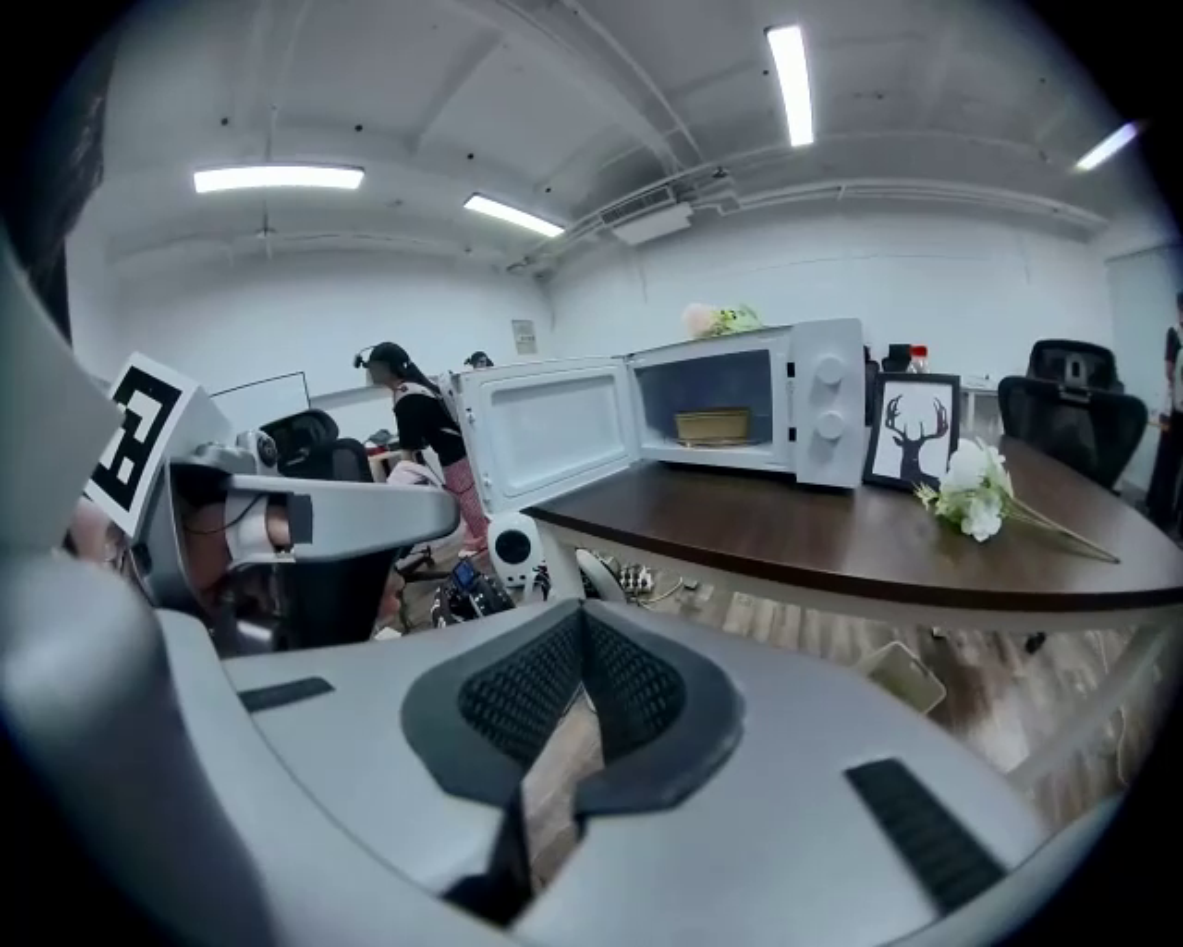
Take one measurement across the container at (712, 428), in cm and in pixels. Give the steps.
Physical size ≈ 15.3 cm
Edge pixels: (677, 427), (749, 427)
Apparent size = 749 − 677 = 72 px
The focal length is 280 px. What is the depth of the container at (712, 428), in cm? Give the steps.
Distance from the camera = focal length × physical size / apparent size = 280 × 15.3 / 72 = 59.5 cm
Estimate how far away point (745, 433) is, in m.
0.541
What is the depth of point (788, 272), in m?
2.393
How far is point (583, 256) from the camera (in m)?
3.846
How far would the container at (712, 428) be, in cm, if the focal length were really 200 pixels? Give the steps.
Distance from the camera = focal length × physical size / apparent size = 200 × 15.3 / 72 = 42.5 cm
